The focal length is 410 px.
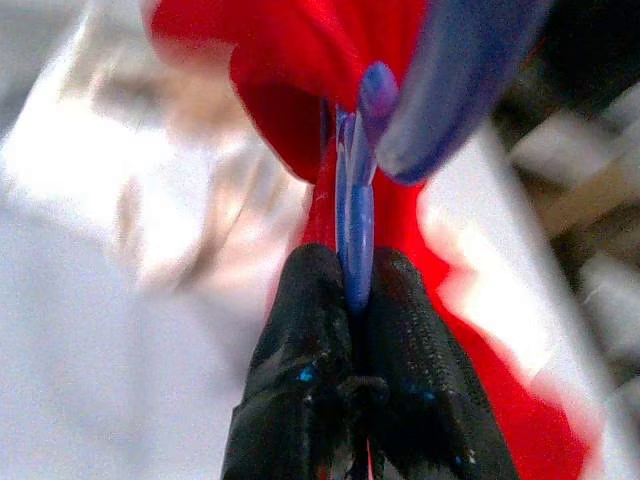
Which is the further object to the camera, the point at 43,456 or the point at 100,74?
the point at 100,74

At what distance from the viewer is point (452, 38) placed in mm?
61

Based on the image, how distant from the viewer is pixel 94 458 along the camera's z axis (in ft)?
0.615

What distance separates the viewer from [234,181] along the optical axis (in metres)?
0.265

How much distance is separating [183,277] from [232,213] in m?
0.049

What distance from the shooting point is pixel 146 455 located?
7.82 inches

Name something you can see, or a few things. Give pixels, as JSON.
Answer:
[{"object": "blue hanger", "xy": [355, 216]}]

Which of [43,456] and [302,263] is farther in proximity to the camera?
[43,456]

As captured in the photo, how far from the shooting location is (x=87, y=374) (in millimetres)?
202

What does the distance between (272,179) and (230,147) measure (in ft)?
0.117

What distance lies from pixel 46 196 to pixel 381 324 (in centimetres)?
23.5

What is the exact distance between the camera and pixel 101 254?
23.2 cm

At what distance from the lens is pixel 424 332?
62 mm

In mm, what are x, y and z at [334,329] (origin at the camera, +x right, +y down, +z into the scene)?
(2, 15, 63)

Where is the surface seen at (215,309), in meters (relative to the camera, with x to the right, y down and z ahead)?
(-0.064, 0.047, 0.251)

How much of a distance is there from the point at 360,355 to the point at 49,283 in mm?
207

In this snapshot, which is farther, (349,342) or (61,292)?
(61,292)

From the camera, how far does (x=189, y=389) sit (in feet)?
0.730
